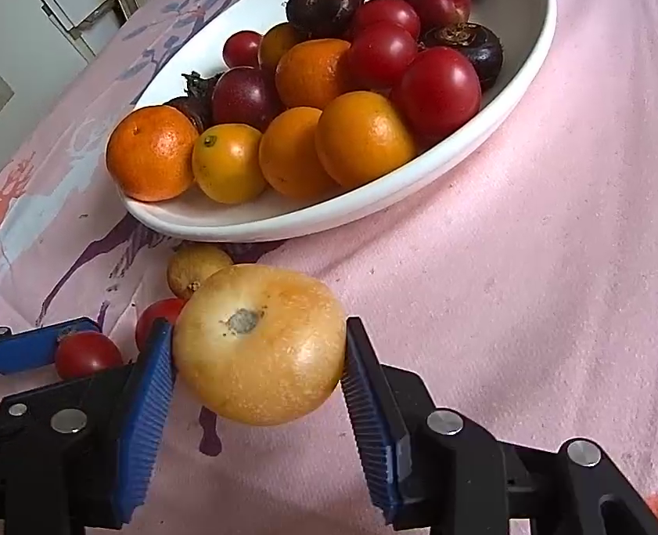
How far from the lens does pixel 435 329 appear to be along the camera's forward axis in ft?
0.508

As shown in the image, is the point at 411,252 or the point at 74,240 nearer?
the point at 411,252

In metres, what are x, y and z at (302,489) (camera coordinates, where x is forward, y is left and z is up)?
(0.139, 0.006, -0.069)

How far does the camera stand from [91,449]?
0.072m

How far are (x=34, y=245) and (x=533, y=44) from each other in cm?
34.6

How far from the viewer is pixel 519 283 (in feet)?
0.493

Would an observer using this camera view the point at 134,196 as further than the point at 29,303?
No

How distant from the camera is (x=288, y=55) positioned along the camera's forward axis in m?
0.210

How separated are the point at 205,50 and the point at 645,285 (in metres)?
0.308

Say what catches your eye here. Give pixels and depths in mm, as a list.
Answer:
- yellow-orange round fruit (260, 352): 108 mm

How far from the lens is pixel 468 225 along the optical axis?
171 mm

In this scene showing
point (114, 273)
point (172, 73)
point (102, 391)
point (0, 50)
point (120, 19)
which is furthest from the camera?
point (120, 19)

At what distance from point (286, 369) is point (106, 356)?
9.5cm

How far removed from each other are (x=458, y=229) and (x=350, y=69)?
3.19 inches

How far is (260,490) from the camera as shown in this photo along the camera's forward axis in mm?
144

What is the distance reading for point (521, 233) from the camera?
16.0 cm

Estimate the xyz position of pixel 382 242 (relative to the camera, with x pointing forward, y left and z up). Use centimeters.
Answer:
(18.1, -2.0, 0.9)

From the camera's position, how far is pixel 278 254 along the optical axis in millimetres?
205
